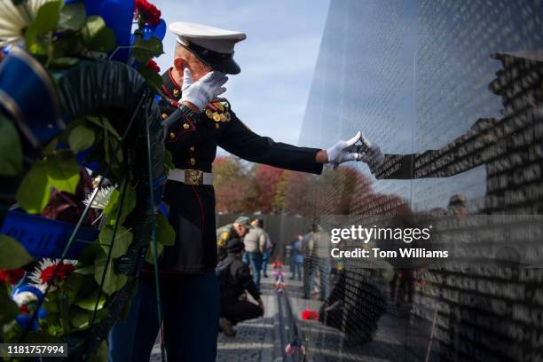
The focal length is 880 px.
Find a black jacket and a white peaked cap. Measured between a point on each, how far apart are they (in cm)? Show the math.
Black jacket: at (201, 155), depth ≈ 332.4 cm
White peaked cap: at (206, 36), depth ≈ 334.5 cm
Gap in the image plane ≈ 45.5 cm
Depth gap = 334.5 - 332.4 = 2.1 cm
Total distance = √(gap in the image plane² + depth gap²) = √(45.5² + 2.1²) = 45.5 cm
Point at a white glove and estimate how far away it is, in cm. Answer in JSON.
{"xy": [202, 88], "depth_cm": 320.5}
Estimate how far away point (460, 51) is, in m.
2.50
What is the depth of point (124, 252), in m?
2.49
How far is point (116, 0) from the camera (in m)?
2.35
